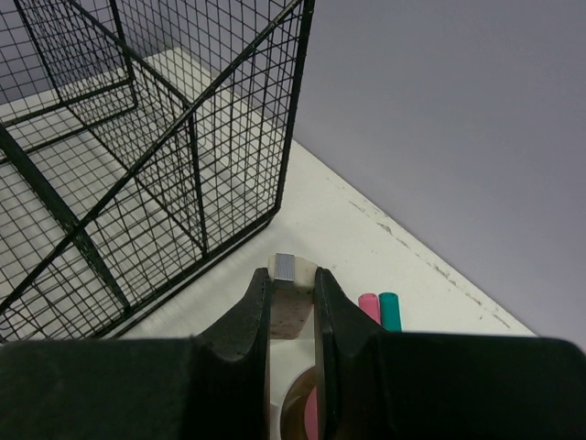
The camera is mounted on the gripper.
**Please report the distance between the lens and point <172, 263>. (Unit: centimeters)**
33.3 cm

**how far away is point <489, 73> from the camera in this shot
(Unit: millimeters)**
261 mm

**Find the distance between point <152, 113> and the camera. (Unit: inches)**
17.7 in

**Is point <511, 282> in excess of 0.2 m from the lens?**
yes

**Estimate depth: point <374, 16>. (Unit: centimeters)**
30.1 cm

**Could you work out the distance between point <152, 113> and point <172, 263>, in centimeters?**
22.0 cm

